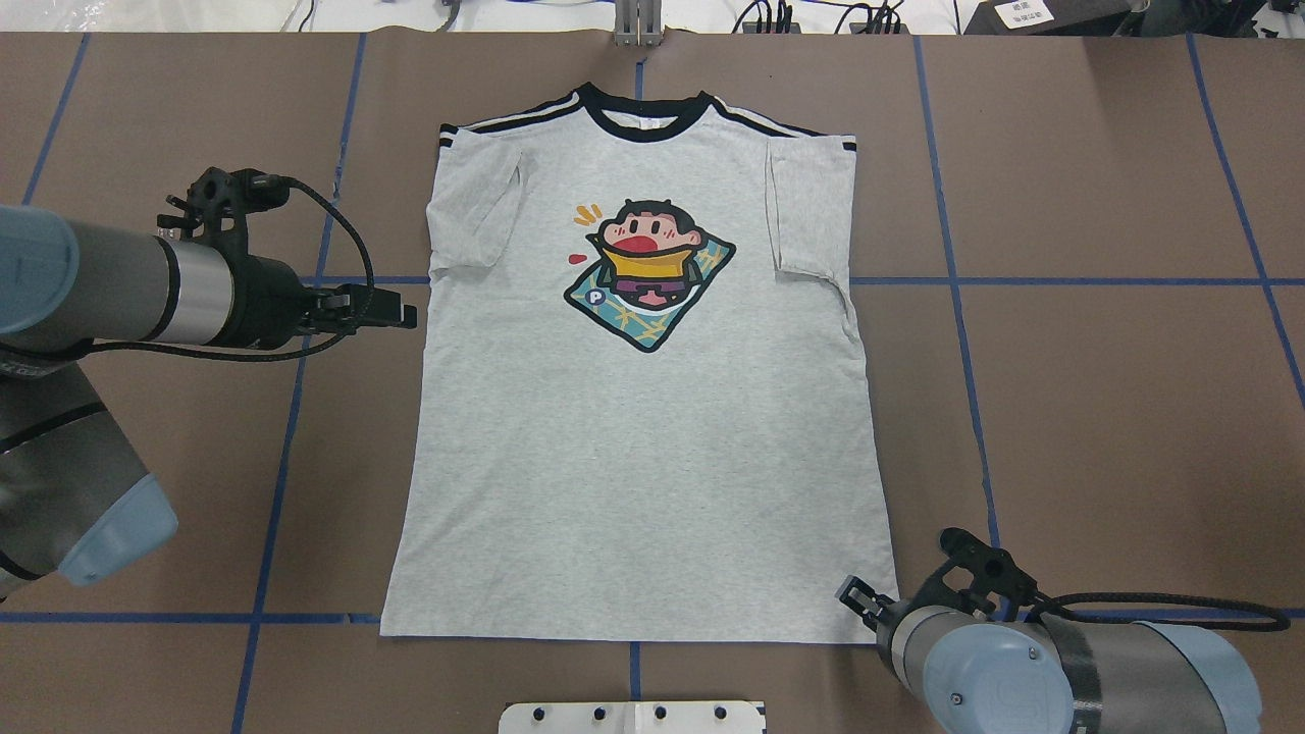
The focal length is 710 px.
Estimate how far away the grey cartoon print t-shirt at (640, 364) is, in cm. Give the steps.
Endpoints: (416, 358), (864, 369)
Physical span: about 53.6 cm
Span in pixels = sqrt((864 - 416)^2 + (369 - 358)^2) = 448 px
Distance = focal length * physical span / span in pixels = 710 * 53.6 / 448 = 84.9 cm
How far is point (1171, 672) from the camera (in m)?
0.439
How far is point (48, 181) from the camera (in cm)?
93.4
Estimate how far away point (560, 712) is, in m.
0.709
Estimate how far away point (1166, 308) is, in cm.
89.1
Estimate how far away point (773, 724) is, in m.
0.720
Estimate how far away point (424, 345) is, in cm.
86.3
